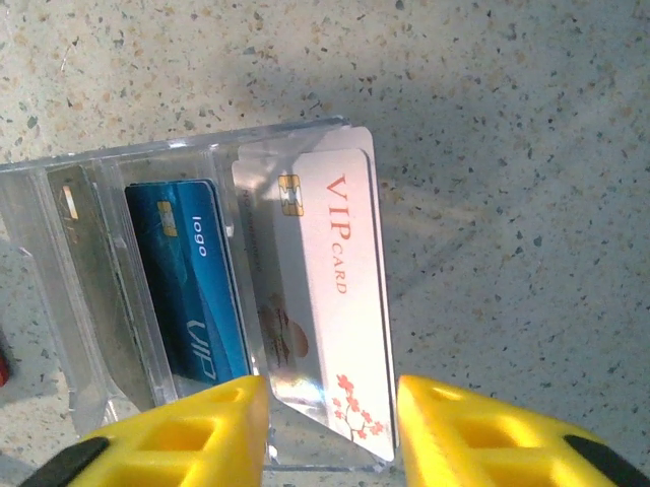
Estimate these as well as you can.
Q1. Find the distance between the glossy blue card at <193, 284> and the camera. In centimetres, please. Round it. Write numbers in words.
A1. Twelve centimetres

Q2. Judging by depth only, is point <520, 247> nearer to the viewer than the credit cards at <305, 264>?
A2. No

Q3. In this image, which is closer: point <506, 242> or the pinkish VIP card at <340, 304>?
A3. The pinkish VIP card at <340, 304>

Q4. Tell me the distance between the camera and point <77, 415>. In centimetres, please. Round it. Write numbers in words.
A4. Eighteen centimetres

